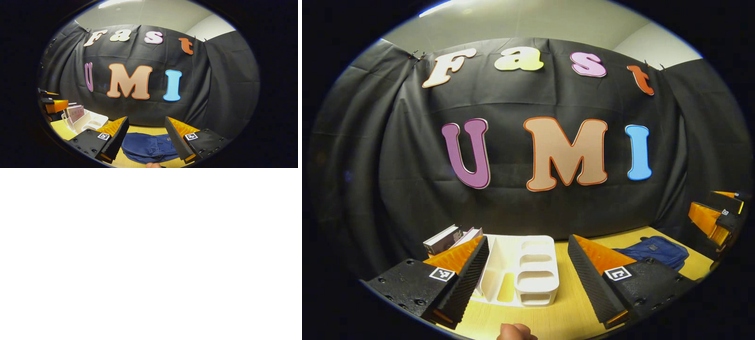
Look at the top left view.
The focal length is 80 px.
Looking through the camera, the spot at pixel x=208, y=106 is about 59.5 centimeters away.
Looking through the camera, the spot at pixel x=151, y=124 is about 61.3 centimeters away.
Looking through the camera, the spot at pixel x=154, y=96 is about 60.8 centimeters away.
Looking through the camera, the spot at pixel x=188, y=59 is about 68.9 centimeters away.
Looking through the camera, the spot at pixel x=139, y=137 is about 40.4 centimeters away.
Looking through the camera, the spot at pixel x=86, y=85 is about 52.7 centimeters away.
